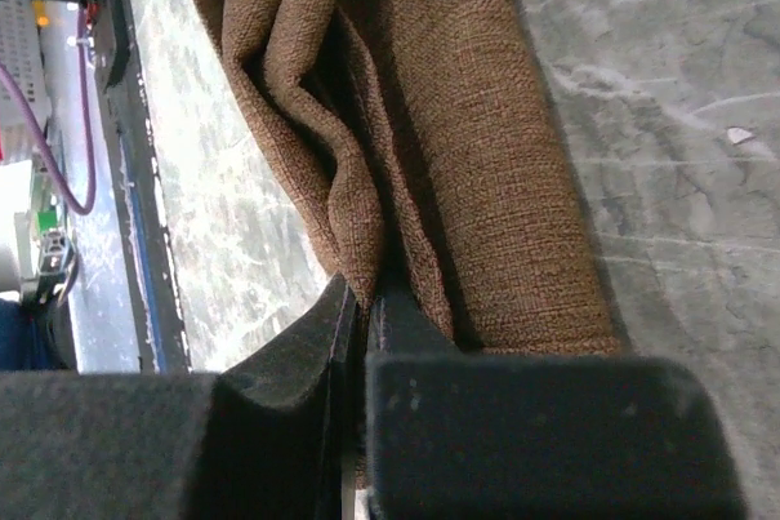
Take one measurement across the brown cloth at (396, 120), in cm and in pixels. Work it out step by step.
Actual size ≈ 6.8 cm
Endpoints: (272, 167), (537, 69)
Size in the image = sqrt((537 - 272)^2 + (167 - 69)^2) = 283 px
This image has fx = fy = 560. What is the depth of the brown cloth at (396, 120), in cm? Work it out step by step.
Depth = focal length * actual size / size in the image = 560 * 6.8 / 283 = 13.5 cm
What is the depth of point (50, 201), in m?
0.872
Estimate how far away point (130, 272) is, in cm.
44.3
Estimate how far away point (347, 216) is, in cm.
12.2
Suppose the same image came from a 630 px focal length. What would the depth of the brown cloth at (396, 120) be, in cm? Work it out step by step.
Depth = focal length * actual size / size in the image = 630 * 6.8 / 283 = 15.1 cm
